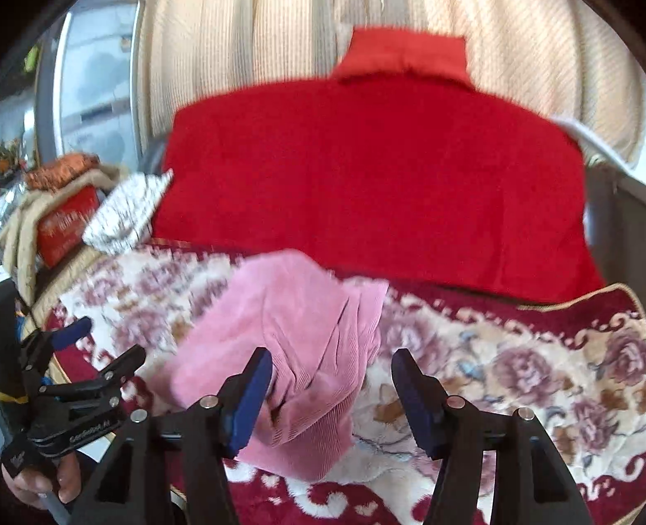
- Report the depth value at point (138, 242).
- 649 mm
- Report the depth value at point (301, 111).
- 598 mm
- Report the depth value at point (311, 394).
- 198 mm
